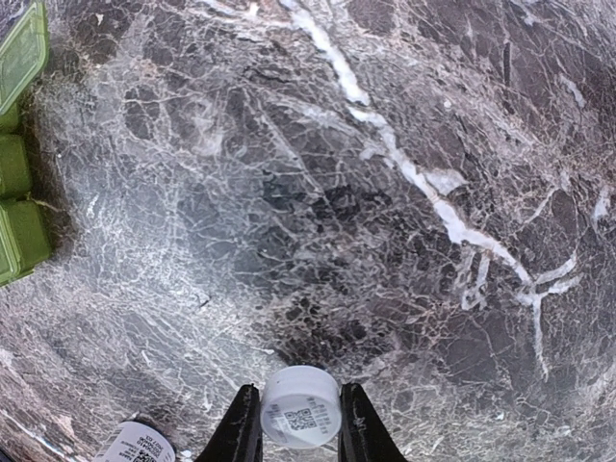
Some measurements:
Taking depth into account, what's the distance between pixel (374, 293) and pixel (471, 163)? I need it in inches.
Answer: 2.1 inches
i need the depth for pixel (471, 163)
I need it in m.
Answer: 0.095 meters
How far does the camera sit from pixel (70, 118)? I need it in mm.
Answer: 101 millimeters
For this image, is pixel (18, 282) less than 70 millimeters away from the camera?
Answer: No
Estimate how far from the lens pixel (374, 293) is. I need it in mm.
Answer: 106 millimeters
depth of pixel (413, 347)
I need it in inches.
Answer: 4.3 inches
